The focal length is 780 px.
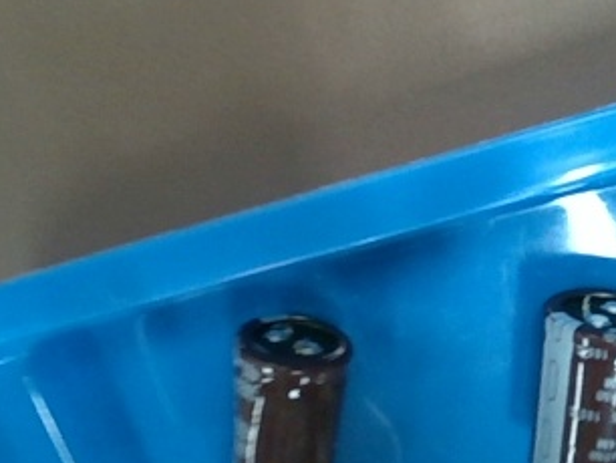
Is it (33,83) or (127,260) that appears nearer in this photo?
(127,260)

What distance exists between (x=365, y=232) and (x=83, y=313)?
6.8 cm

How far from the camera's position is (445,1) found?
0.603 feet

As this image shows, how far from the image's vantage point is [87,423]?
22.8 centimetres

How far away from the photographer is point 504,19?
18.3 centimetres

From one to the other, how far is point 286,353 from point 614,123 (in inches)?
3.53

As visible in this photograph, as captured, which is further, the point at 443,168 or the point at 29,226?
the point at 29,226

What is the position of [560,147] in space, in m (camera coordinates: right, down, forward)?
(0.051, -0.017, 0.157)

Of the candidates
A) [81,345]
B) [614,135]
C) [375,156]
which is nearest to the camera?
[614,135]

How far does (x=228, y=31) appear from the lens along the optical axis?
19.3 centimetres

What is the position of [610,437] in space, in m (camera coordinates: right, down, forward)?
(0.072, 0.049, 0.177)

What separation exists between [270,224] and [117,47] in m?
0.065

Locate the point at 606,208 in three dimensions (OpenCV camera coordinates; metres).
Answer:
(0.074, -0.006, 0.190)

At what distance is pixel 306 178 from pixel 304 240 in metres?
0.035

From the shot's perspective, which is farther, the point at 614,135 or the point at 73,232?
the point at 73,232

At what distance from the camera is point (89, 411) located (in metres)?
0.227

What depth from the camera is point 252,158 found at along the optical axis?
0.662 feet

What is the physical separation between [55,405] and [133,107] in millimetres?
89

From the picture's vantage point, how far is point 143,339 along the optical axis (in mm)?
218

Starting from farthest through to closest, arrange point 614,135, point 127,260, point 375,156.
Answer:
point 375,156
point 127,260
point 614,135

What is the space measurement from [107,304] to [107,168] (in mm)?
43

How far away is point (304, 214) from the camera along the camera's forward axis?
0.168m

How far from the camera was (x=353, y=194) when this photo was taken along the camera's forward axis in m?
0.165
